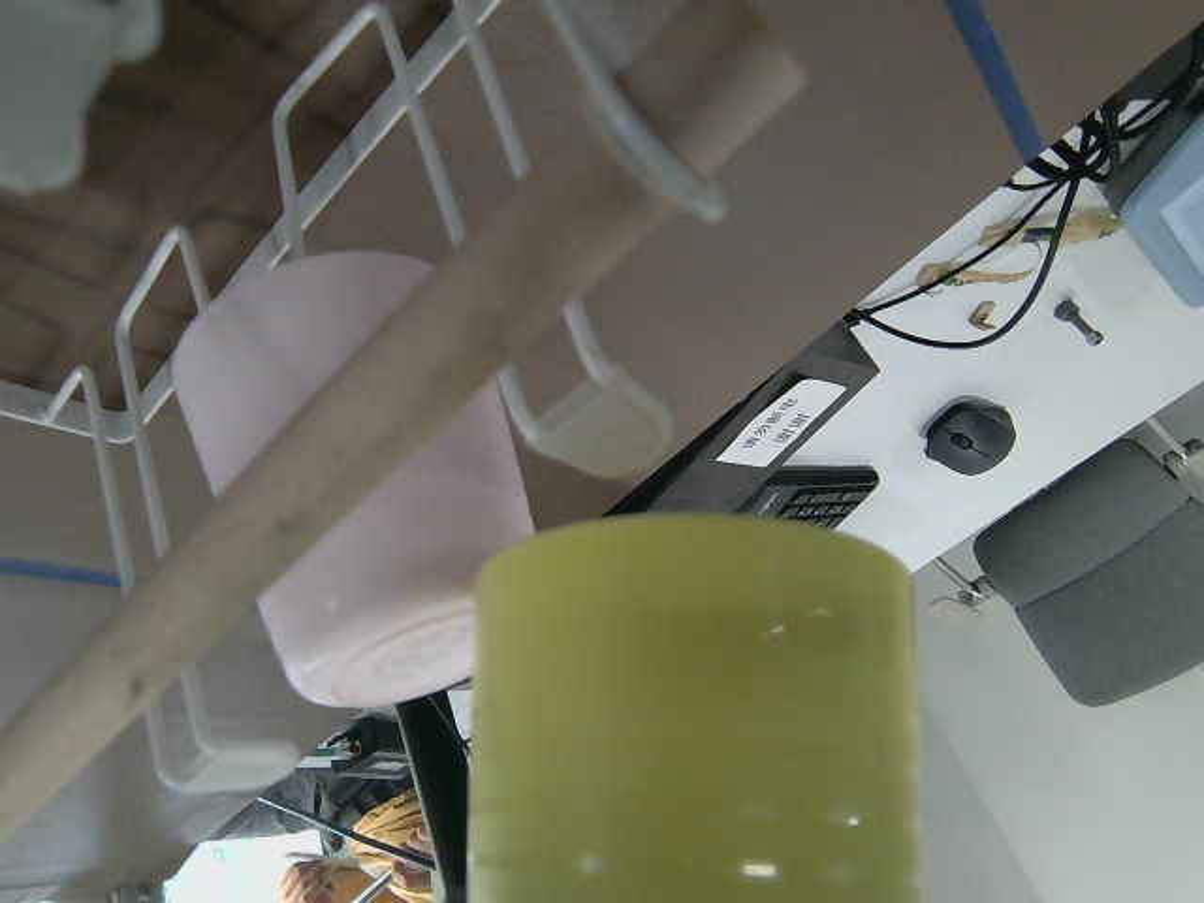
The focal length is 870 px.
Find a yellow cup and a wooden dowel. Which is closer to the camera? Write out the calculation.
Yellow cup: at (697, 728), depth ≈ 11.0 cm
Wooden dowel: at (708, 83), depth ≈ 8.1 cm
Comparison: 8.1 < 11.0
Closer to the camera: wooden dowel
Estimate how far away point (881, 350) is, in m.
0.65
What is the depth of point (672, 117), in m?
0.08
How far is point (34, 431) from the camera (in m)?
0.30
